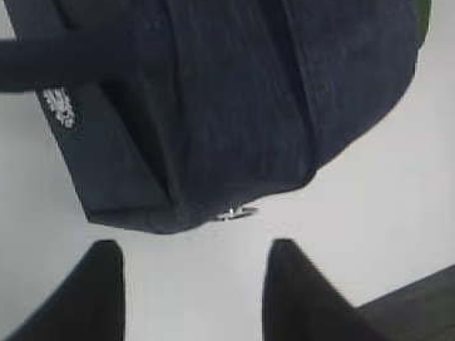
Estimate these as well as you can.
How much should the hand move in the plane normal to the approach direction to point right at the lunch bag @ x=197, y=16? right: 0.1 cm, then up: 3.8 cm
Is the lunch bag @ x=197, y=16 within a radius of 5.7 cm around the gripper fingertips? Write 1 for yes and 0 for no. 0
